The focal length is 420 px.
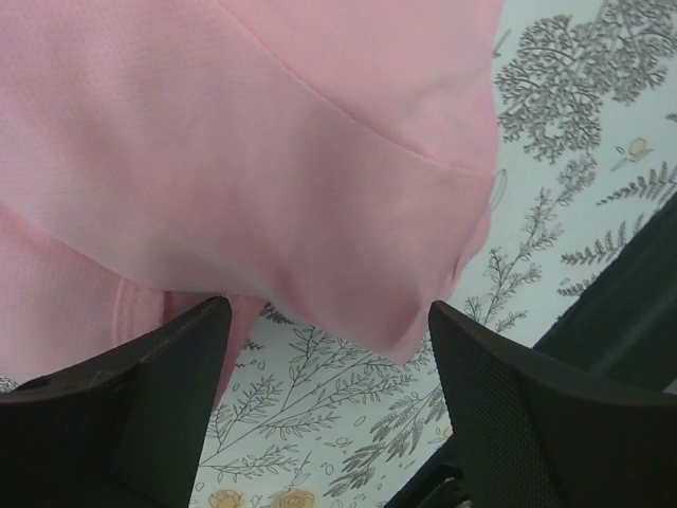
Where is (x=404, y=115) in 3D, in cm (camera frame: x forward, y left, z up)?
(12.7, -2.3, 4.4)

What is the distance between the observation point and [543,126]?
16.3cm

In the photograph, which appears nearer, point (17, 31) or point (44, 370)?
point (17, 31)

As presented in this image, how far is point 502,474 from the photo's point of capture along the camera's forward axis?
0.085 m

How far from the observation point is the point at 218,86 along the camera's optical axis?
0.109 metres

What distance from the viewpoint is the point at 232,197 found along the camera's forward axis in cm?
12.5

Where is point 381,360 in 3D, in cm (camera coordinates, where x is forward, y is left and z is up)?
(20.3, -2.5, -5.0)

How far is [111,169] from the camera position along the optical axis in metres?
0.109

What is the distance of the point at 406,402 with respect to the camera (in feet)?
0.727

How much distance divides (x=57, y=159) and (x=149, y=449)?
2.93 inches

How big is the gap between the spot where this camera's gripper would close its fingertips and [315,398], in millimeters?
77

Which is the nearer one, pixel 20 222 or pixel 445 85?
pixel 20 222

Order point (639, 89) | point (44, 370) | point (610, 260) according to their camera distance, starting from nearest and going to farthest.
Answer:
point (44, 370), point (639, 89), point (610, 260)

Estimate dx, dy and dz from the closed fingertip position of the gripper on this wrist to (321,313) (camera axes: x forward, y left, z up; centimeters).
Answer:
(0.3, 0.2, -0.3)

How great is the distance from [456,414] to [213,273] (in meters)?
0.085

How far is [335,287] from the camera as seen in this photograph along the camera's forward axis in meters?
0.149

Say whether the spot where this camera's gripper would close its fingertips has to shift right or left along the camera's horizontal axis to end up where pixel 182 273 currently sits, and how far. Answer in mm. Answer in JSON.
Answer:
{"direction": "left", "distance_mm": 45}

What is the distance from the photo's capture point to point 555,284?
0.205 m

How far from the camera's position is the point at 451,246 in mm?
153

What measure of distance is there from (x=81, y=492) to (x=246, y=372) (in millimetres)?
122

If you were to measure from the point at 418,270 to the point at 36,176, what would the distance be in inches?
4.74

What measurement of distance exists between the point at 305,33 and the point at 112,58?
49mm

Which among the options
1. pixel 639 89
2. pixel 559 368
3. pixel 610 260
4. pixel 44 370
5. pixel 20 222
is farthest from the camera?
pixel 610 260

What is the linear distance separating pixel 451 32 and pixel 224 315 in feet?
0.392

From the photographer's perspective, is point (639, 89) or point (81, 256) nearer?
point (81, 256)

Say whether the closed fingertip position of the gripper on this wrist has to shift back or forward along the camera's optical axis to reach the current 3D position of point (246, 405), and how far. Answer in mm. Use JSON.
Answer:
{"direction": "forward", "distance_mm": 49}

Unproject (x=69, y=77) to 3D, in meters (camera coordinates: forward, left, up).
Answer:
(0.098, 0.062, 0.043)
